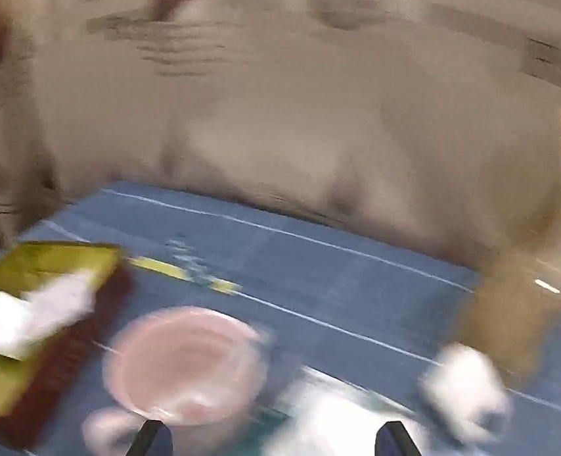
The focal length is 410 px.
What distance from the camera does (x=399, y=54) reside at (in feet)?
1.272

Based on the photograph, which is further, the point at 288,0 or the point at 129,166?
the point at 129,166

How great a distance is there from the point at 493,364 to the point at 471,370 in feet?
0.170

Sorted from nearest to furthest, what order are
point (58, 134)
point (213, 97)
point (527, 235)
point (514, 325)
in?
point (527, 235)
point (514, 325)
point (213, 97)
point (58, 134)

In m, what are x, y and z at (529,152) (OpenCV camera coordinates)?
(0.254, -0.093, 0.360)

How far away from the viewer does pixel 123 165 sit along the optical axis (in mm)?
665

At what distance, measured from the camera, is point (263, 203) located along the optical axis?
0.553 metres

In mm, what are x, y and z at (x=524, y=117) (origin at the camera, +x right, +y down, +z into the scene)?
(242, -126, 348)

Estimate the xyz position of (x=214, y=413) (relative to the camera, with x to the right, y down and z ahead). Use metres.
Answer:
(-0.037, 0.102, 0.205)

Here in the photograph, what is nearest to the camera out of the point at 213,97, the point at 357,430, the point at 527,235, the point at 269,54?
the point at 357,430

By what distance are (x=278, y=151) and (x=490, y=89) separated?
10.43 inches

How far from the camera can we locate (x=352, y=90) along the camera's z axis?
0.430 m

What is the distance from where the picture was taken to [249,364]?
240 mm

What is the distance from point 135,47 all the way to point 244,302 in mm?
403

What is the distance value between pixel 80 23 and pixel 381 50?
456mm

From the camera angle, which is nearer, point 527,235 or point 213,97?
point 527,235

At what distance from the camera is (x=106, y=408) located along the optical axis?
0.284 m

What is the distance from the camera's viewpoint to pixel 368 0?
1.228 ft

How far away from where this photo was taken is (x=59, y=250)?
1.433ft

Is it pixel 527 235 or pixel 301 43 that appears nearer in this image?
pixel 527 235

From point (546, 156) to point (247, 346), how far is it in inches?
13.78

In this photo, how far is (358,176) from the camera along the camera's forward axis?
0.476 m

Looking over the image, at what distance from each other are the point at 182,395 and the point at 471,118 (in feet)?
1.239
